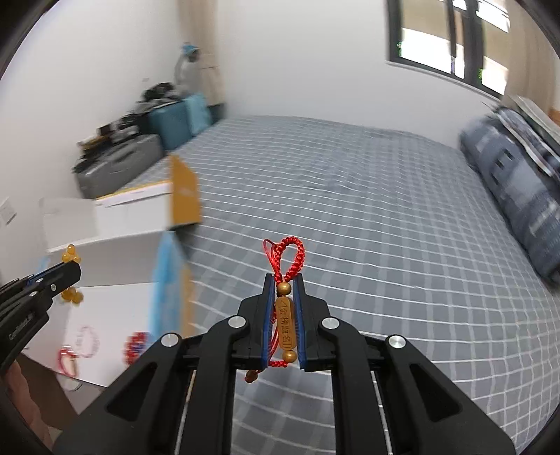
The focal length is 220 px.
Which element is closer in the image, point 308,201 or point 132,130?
point 308,201

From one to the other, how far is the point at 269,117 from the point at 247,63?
1.226 ft

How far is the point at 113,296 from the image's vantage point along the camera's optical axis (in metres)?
0.312

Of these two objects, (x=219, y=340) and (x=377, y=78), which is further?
(x=377, y=78)

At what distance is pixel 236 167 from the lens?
757 mm

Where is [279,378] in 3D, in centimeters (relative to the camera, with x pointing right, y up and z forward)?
(-0.8, -19.9, 23.5)

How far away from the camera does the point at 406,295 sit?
32.4cm

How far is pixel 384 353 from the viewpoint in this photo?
0.059 m

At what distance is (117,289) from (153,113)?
3.078ft

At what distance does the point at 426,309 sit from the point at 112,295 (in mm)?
591

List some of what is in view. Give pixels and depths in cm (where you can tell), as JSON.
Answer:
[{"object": "rolled blue duvet", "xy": [518, 196]}, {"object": "gold tag", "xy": [285, 326], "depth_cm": 10.3}, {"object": "grey checked bed", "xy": [350, 217], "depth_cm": 51.5}]

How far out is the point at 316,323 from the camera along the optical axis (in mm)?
78

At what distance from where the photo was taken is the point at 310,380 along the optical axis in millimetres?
231

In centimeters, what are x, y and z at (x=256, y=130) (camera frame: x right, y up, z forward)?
(-14.9, 50.4, 102.2)

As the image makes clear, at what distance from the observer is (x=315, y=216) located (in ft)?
1.703

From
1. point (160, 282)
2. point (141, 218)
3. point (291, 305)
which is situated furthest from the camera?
point (141, 218)

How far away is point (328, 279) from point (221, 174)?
54.2 cm

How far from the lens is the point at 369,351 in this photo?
0.210ft
